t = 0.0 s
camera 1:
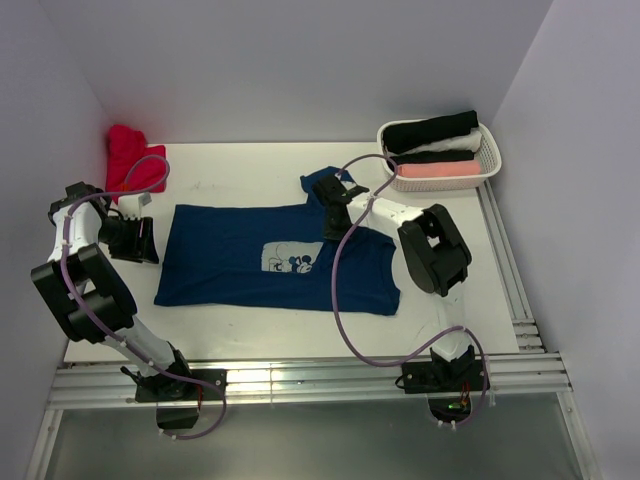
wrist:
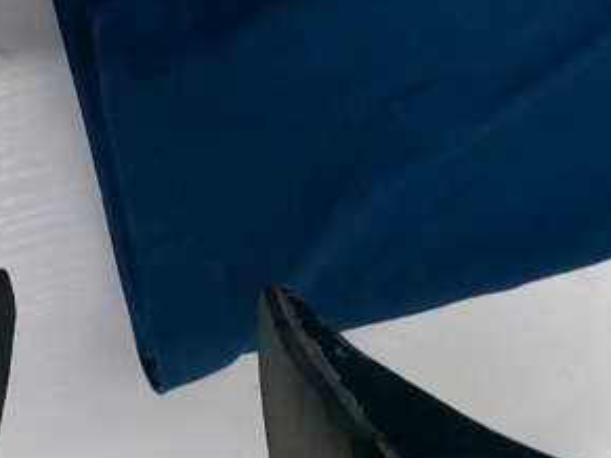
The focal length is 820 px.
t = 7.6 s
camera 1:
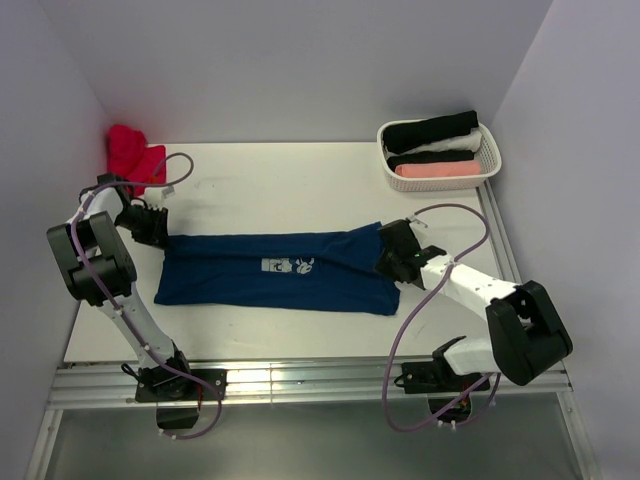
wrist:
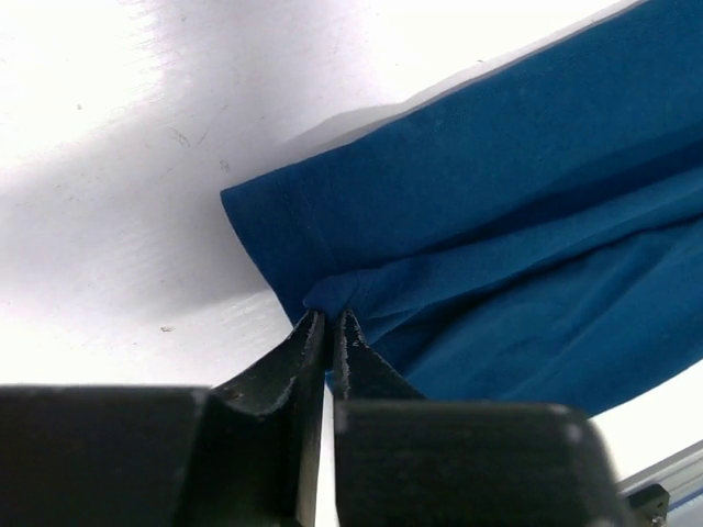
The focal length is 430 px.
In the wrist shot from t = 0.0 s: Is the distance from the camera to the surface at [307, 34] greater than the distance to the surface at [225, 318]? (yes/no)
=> No.
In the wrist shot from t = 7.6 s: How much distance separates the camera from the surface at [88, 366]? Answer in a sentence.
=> From where the picture was taken, the surface at [88, 366] is about 6.2 inches away.
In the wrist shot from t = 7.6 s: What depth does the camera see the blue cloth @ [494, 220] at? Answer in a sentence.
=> The range from the camera to the blue cloth @ [494, 220] is 6.8 inches.
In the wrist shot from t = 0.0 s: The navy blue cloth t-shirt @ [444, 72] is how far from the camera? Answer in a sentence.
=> In camera coordinates, the navy blue cloth t-shirt @ [444, 72] has a depth of 9.4 inches.
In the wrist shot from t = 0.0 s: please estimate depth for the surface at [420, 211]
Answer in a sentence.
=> Seen from the camera, the surface at [420, 211] lies at a depth of 10.4 inches.
